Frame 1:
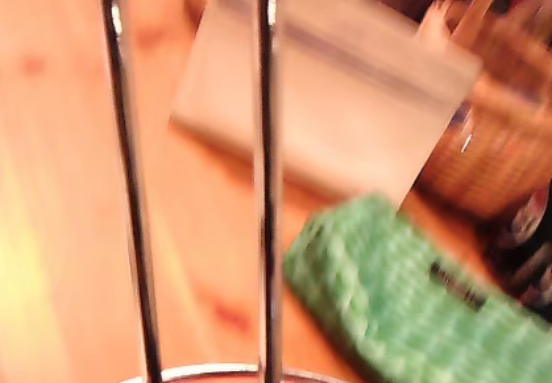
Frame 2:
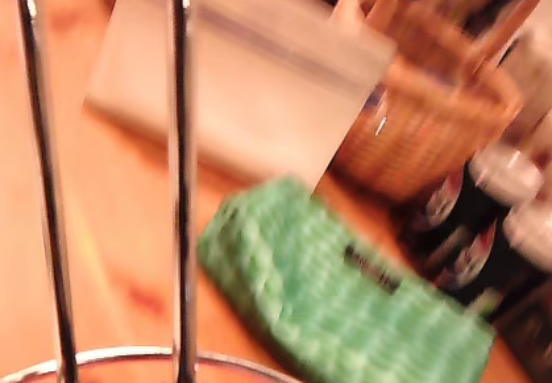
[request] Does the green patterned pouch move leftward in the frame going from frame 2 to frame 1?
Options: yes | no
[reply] no
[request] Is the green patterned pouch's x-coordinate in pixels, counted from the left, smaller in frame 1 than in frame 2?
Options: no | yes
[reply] no
